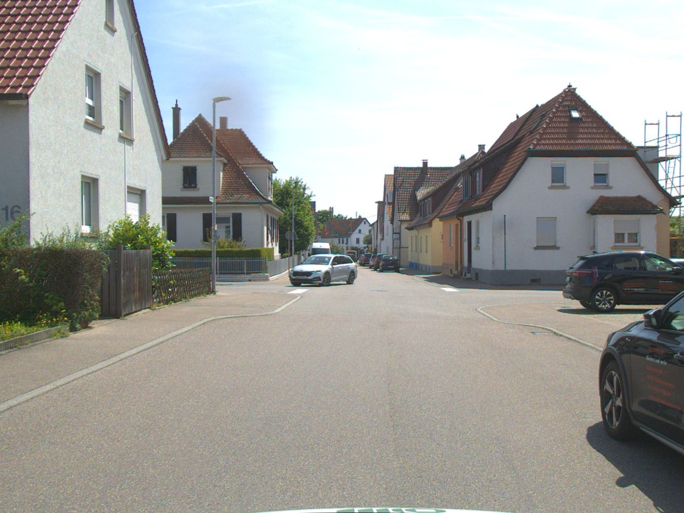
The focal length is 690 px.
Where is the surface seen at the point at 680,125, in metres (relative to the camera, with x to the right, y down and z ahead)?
(17.36, -6.41, 34.99)

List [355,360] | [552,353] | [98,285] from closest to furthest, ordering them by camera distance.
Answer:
[355,360] → [552,353] → [98,285]

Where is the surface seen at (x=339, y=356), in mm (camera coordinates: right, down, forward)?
(-39, 1434, 10350)

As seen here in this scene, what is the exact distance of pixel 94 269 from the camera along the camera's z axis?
12618 millimetres

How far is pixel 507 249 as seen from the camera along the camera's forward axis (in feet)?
110

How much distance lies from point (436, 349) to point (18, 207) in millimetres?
9264

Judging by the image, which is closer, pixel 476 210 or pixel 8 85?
pixel 8 85

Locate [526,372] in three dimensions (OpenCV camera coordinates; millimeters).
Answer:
(2490, 1485, 9283)

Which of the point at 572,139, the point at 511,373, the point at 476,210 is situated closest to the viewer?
the point at 511,373

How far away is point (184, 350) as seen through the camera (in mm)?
11017

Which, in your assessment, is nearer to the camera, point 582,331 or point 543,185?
point 582,331

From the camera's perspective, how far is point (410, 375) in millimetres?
8938

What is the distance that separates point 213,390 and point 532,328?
952 cm

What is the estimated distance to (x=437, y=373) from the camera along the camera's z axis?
9.01 m

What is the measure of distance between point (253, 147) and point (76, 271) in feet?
117

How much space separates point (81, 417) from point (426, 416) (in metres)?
3.27

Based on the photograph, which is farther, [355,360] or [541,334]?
[541,334]

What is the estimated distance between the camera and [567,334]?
46.2ft

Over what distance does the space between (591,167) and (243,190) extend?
20.6 metres

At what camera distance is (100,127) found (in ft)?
59.7

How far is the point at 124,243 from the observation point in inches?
676

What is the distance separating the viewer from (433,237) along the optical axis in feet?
176

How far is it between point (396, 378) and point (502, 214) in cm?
2605
